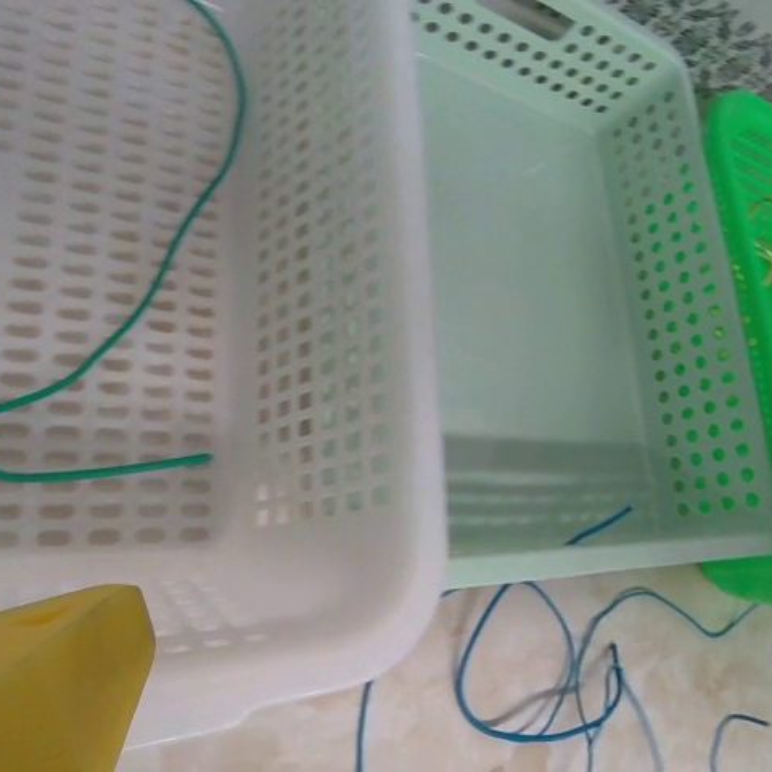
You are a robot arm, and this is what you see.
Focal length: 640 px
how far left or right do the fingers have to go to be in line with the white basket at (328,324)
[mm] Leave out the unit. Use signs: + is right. -52
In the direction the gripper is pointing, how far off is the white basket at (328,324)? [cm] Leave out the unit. 15.7
